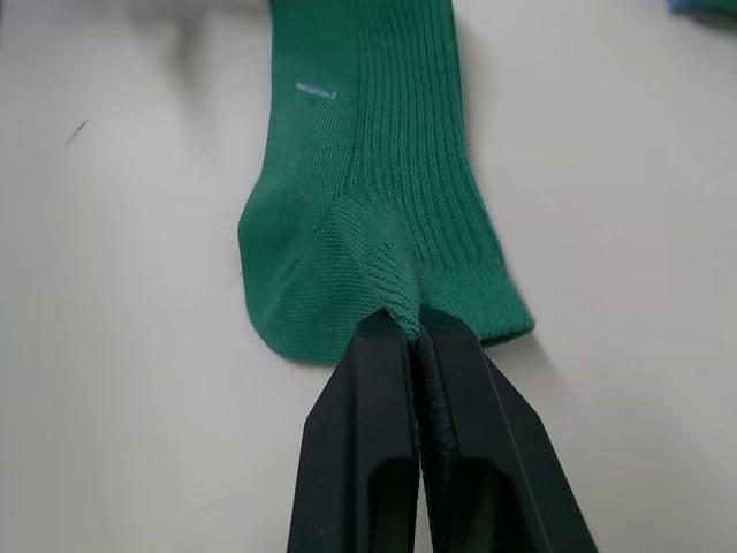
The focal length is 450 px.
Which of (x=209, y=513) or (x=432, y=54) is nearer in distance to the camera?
(x=209, y=513)

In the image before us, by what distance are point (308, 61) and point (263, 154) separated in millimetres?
44

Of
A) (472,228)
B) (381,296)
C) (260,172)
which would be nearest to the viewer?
(381,296)

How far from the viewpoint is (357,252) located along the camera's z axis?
12.2cm

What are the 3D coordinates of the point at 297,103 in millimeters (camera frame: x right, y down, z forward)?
(-26, -65, 167)

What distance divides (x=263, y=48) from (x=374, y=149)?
0.085 meters

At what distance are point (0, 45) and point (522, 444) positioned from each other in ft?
1.013

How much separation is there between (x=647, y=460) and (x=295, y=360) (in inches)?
3.57

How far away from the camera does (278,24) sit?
18.6cm

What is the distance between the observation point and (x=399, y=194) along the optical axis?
142mm

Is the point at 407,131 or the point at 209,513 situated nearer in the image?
the point at 209,513

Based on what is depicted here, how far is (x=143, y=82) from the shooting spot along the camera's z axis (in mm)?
197

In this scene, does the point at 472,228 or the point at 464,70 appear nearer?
the point at 472,228

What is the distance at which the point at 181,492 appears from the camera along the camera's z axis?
116 millimetres

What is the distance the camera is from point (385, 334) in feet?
0.252

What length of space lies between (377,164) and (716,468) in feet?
0.398

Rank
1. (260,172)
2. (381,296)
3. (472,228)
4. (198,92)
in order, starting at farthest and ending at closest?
1. (198,92)
2. (260,172)
3. (472,228)
4. (381,296)

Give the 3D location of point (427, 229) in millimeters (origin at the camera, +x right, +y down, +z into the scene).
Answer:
(18, -14, 135)

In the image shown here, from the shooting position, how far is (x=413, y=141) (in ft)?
0.496

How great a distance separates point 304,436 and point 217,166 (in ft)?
0.422

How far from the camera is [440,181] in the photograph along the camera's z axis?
0.469ft

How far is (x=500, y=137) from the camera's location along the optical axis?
0.150 metres

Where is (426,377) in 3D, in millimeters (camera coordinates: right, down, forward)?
(9, 16, 72)
